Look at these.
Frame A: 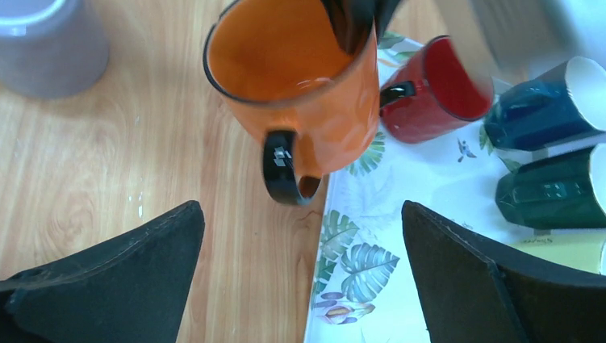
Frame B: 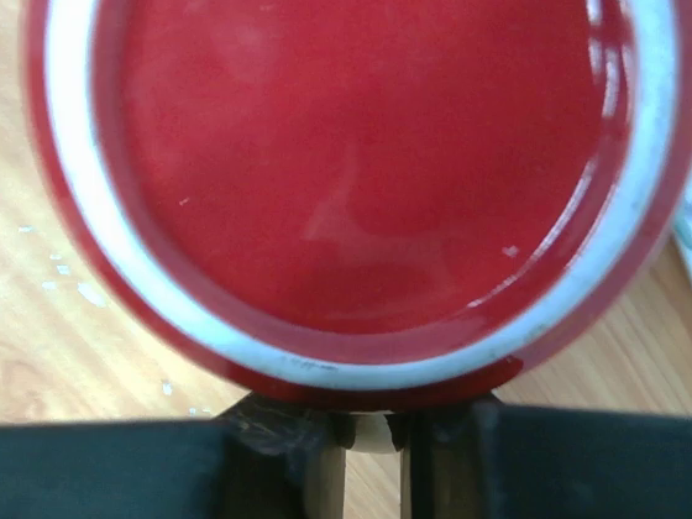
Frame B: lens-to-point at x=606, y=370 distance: 153 mm
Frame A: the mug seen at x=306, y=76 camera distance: 219 mm
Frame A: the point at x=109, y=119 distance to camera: 296 mm
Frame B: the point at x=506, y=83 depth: 83 mm
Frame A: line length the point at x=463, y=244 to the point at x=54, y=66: 285 mm
